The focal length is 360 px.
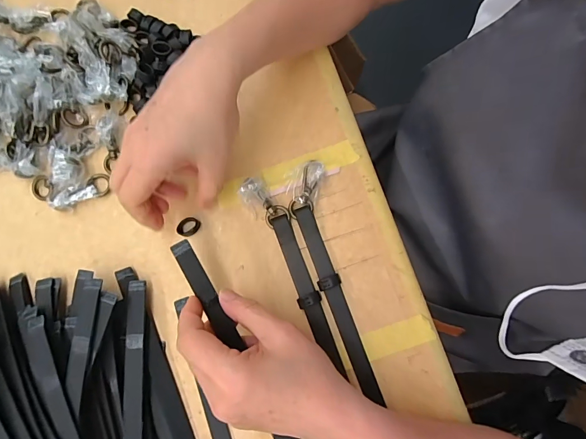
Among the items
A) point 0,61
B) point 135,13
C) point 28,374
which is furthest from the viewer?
point 135,13

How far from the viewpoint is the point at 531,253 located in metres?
0.25

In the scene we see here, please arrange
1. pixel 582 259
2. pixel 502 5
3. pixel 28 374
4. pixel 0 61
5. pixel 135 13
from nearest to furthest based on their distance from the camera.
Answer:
pixel 582 259 < pixel 502 5 < pixel 28 374 < pixel 0 61 < pixel 135 13

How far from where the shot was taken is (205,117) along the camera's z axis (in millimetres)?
266

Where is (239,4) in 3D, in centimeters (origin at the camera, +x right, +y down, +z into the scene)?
(-5.8, -23.2, 38.6)

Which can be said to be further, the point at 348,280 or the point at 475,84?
the point at 348,280

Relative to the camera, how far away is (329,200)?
1.126 feet

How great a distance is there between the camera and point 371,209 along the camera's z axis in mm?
340

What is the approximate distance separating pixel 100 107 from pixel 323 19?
23.7cm

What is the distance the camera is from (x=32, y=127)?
33.4 cm

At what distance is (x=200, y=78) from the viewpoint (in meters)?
0.26

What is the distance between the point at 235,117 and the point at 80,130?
176 millimetres

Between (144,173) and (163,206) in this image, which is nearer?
(144,173)

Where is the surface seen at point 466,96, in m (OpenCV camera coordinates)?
(0.132, -0.094, 0.276)

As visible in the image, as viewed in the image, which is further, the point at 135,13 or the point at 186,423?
the point at 135,13

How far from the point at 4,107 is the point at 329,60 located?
316 millimetres

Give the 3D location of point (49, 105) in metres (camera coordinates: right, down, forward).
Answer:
(-0.230, -0.108, 0.332)

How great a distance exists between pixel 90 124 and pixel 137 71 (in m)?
0.07

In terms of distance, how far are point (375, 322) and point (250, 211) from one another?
0.503ft

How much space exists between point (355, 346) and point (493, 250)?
5.52 inches

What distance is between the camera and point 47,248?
332 millimetres

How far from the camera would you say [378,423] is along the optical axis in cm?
24.7

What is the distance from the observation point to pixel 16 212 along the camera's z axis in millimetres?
340
